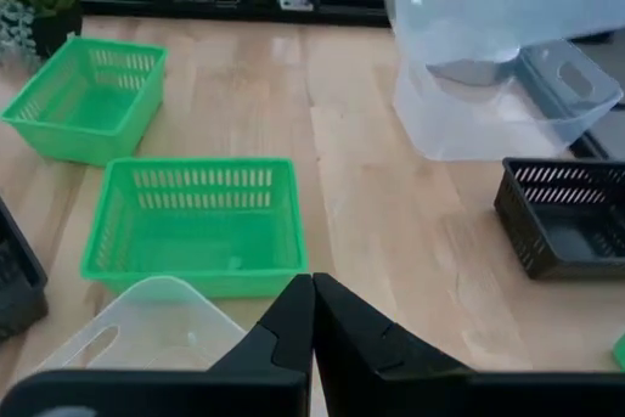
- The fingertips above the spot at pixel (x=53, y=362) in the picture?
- Yes.
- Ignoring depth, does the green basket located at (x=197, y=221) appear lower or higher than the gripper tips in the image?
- Higher.
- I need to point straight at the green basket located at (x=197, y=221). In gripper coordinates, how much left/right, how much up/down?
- 7.7 cm left / 6.8 cm down.
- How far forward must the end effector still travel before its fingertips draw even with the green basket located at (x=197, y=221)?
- 23.5 cm.
